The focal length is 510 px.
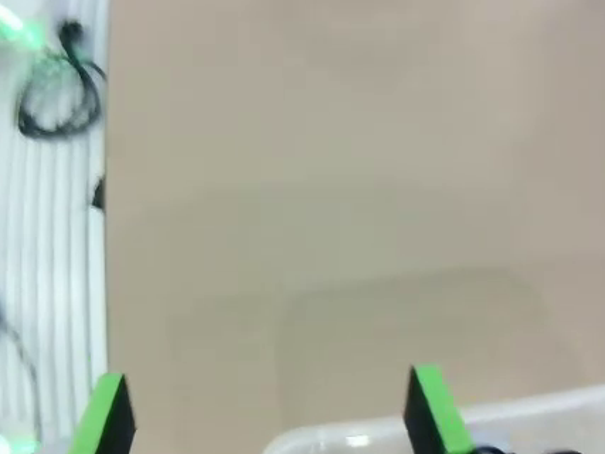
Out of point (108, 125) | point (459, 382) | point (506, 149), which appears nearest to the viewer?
point (459, 382)

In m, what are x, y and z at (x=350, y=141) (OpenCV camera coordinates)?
(0.046, -0.081, 0.487)

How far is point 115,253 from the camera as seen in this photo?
19.88 inches

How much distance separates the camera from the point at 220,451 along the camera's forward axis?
44.6cm

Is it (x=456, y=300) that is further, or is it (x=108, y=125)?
(x=108, y=125)

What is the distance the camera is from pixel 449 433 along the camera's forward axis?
10.7 centimetres

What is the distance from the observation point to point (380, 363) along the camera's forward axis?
0.441 m

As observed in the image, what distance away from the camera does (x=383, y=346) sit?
17.48 inches

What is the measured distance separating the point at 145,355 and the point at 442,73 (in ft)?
1.321

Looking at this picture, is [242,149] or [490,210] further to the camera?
[242,149]

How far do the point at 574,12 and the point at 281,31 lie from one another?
0.324 metres

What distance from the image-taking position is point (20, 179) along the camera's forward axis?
0.701 metres

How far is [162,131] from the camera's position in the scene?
1.715ft

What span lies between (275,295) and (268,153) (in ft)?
0.448

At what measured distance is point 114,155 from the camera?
0.528 meters

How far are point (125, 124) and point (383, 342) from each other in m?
0.350

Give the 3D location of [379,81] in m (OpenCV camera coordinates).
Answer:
(0.077, -0.143, 0.494)

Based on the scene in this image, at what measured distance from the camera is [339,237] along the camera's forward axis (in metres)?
0.470

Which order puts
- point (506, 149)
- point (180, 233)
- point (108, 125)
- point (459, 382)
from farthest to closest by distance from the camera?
point (108, 125) > point (180, 233) > point (506, 149) > point (459, 382)

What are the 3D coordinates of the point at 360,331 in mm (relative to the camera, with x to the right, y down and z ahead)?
(52, 92, 450)

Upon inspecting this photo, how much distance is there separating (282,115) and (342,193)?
10.0 cm

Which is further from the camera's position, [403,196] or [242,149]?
[242,149]

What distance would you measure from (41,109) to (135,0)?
0.269 meters
